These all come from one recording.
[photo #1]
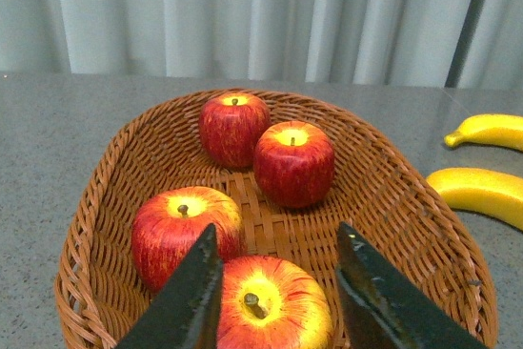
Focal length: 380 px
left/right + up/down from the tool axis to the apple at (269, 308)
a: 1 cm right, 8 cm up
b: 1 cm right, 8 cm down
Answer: b
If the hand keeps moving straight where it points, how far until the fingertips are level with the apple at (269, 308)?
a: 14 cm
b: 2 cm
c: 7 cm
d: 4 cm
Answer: d
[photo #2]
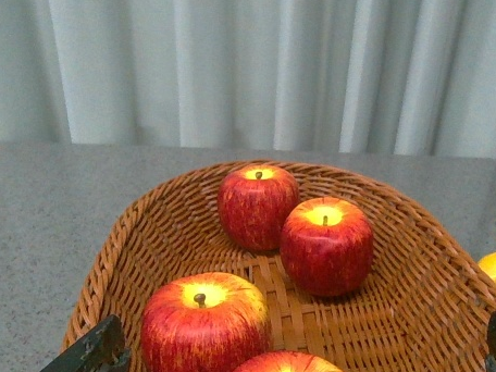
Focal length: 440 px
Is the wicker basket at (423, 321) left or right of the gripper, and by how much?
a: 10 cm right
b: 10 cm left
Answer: a
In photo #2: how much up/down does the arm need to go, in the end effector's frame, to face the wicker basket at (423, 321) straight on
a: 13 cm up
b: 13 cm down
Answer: b
